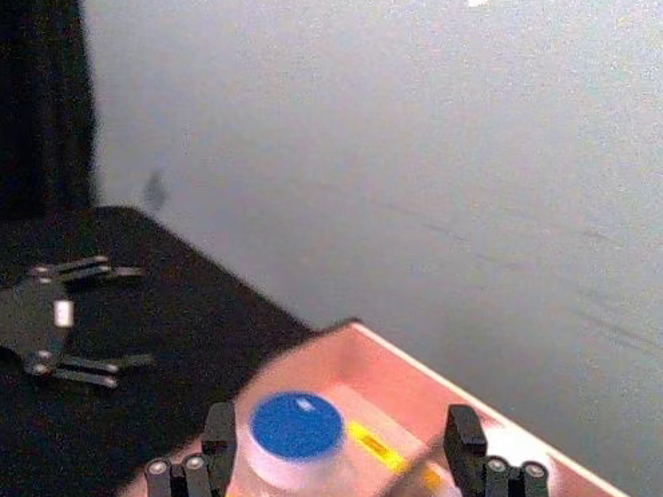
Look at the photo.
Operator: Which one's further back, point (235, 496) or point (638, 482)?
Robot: Point (638, 482) sits farther back.
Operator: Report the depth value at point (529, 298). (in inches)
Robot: It's roughly 16.4 inches from the lens.
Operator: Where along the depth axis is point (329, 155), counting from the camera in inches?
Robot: I'd estimate 21.0 inches.
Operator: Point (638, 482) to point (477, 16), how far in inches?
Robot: approx 14.4 inches
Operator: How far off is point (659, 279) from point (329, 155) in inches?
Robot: 12.1 inches or so.
